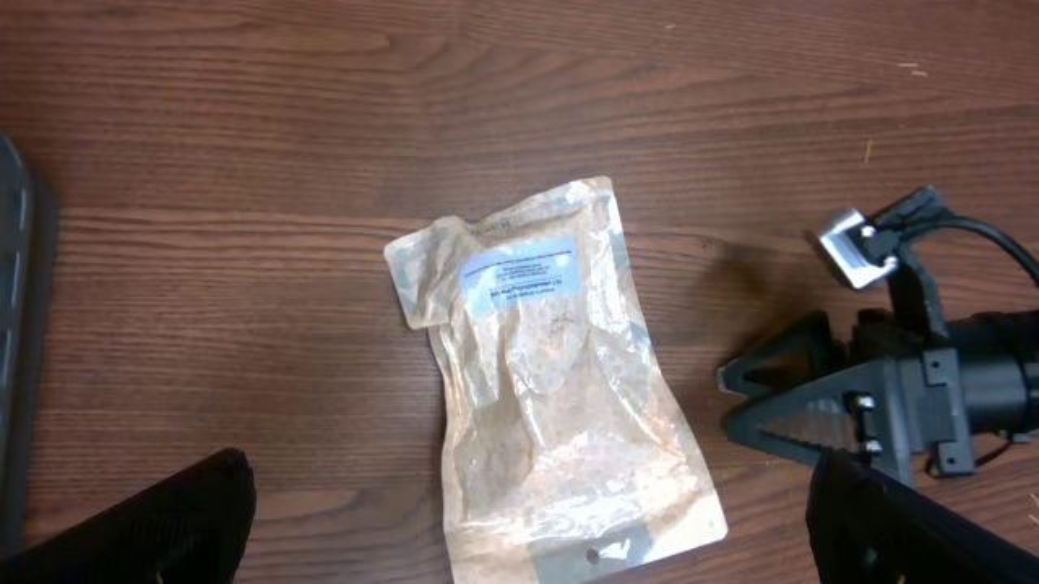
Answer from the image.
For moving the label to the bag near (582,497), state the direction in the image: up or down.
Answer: down
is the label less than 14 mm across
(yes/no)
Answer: no
